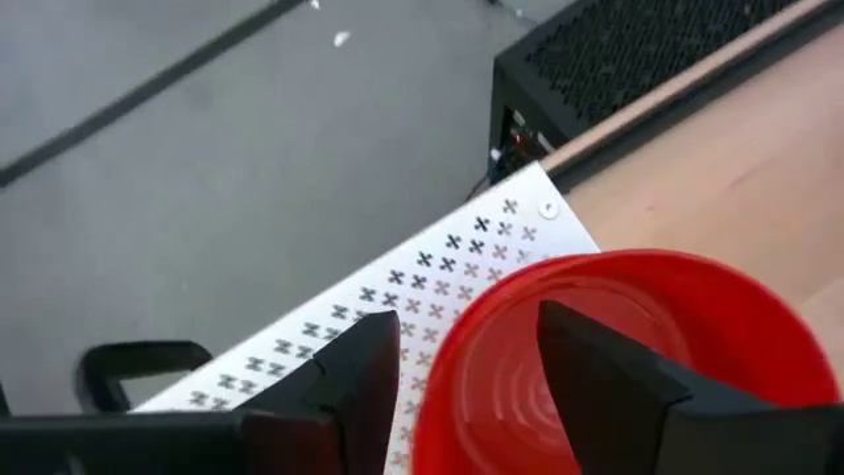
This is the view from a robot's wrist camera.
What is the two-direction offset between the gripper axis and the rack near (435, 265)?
Move 5 millimetres to the left and 27 millimetres down.
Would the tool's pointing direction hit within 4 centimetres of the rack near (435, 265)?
yes
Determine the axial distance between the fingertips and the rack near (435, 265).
About 96 millimetres along the axis.
